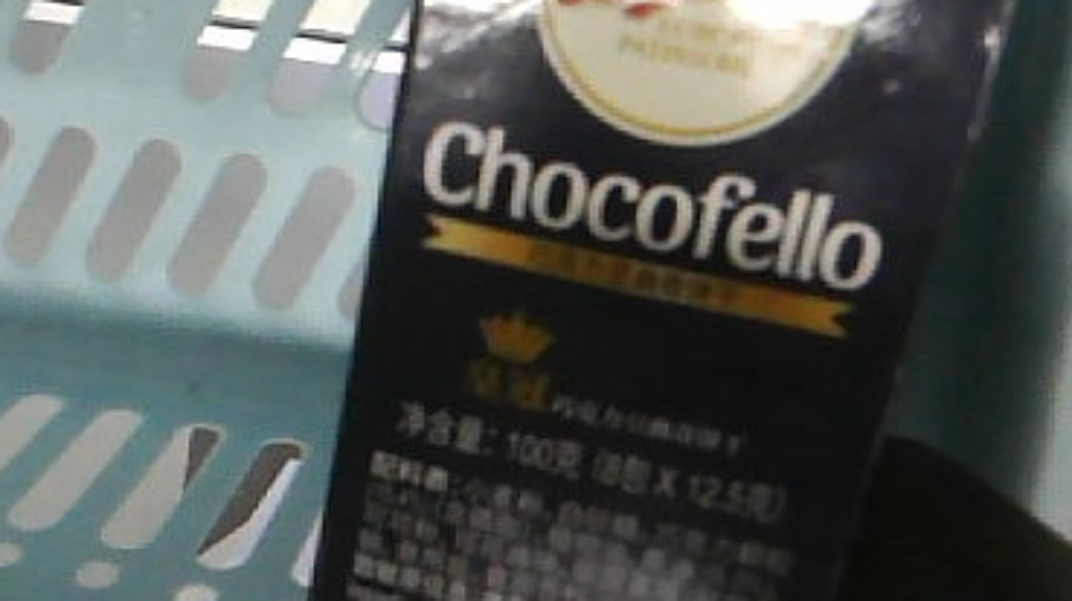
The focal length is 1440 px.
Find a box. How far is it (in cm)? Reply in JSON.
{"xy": [678, 329], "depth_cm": 10.4}
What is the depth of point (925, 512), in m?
0.106
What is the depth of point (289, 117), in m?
0.287
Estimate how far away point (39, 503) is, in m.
0.255
